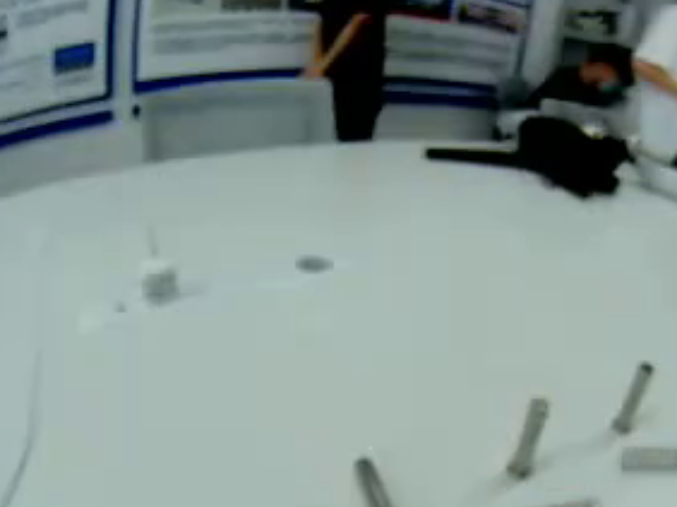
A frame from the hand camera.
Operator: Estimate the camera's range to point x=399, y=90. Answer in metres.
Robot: 2.458 m
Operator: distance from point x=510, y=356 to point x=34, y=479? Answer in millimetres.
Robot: 385 mm
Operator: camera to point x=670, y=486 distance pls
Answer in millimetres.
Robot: 264 mm
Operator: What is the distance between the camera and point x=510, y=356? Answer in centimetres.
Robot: 40.8 cm
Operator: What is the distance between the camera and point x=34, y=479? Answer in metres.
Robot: 0.275 m
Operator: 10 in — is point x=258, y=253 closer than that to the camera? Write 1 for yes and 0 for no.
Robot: 0
